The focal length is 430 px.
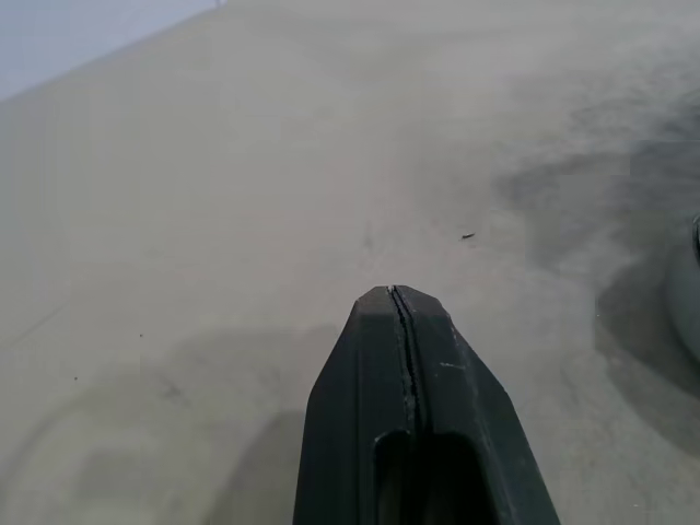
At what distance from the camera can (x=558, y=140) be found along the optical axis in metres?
0.212

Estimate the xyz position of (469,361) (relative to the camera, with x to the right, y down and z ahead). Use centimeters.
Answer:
(1.9, 1.6, 6.9)

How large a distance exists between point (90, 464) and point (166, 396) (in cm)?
2.7

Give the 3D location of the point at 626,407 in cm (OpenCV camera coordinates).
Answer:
(7.3, 3.9, 11.4)

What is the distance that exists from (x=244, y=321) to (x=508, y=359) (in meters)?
0.090

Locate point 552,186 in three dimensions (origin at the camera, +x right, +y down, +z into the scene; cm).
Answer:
(8.7, -3.3, 18.9)

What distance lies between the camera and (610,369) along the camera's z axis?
123 mm

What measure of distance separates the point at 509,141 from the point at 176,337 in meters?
0.178

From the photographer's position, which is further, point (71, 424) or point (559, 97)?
point (559, 97)

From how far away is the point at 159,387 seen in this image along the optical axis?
0.457 ft

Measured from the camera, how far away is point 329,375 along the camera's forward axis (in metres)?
0.071

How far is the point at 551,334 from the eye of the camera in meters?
0.135

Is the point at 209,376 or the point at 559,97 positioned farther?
the point at 559,97

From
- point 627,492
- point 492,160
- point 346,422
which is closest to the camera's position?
point 346,422

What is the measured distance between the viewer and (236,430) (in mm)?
123

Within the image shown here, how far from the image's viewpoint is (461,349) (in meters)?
0.071

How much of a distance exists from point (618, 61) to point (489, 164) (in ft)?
0.453

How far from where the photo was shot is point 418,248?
0.564 ft

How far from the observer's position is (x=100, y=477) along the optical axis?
0.389 ft

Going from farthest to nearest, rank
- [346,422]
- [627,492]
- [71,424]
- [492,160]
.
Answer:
[492,160], [71,424], [627,492], [346,422]

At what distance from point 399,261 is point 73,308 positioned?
135 mm

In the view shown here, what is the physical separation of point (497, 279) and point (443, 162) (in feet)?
0.258
